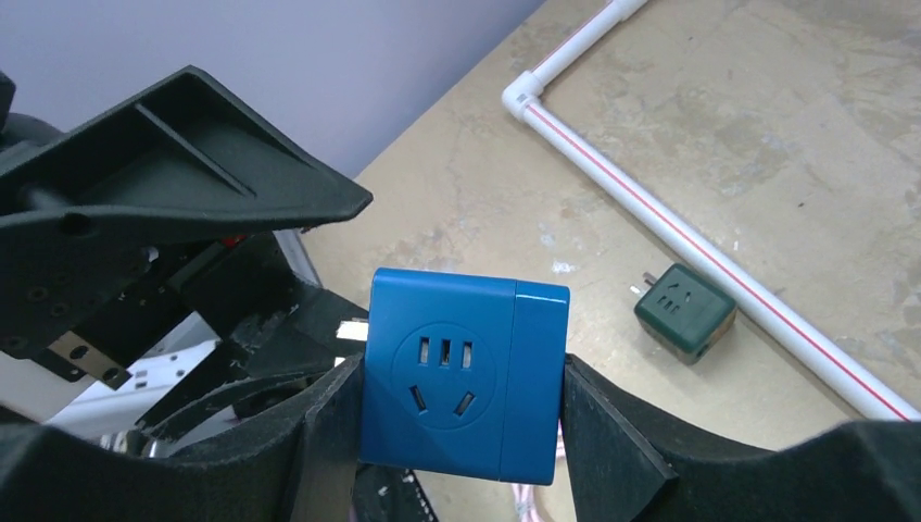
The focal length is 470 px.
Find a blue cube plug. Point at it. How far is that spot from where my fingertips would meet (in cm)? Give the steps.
Where the fingertips would meet: at (463, 351), depth ≈ 14.8 cm
Blue cube plug: at (465, 350), depth ≈ 13.5 cm
Ahead = object depth - fingertip depth = 13.5 - 14.8 = -1.3 cm
Right of the fingertips ≈ 0.1 cm
Down from the fingertips ≈ -0.2 cm
Straight-line distance = √(ahead² + right² + down²) = √((-1.3)² + 0.1² + (-0.2)²) = 1.3 cm
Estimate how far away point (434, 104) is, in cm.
66.0
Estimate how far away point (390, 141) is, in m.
0.703
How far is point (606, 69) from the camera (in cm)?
55.6
